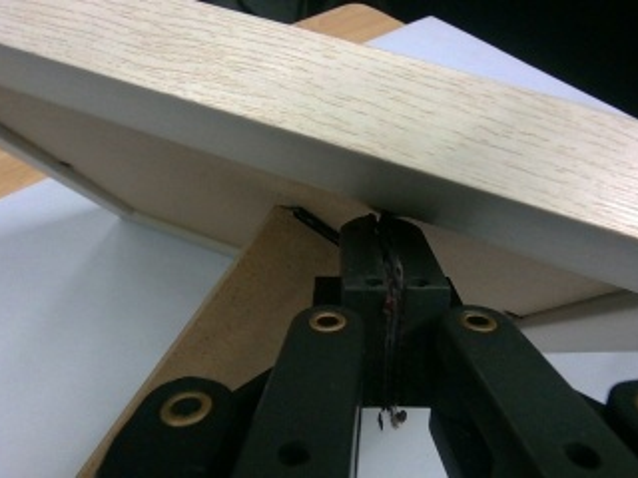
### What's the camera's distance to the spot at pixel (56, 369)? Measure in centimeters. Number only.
22.4

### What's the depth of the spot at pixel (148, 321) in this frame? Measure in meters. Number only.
0.243

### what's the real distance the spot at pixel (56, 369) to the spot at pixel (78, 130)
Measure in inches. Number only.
5.0

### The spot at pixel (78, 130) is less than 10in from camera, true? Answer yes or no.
Yes

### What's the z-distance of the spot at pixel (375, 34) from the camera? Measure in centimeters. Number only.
49.2

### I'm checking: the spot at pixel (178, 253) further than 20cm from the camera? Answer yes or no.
Yes

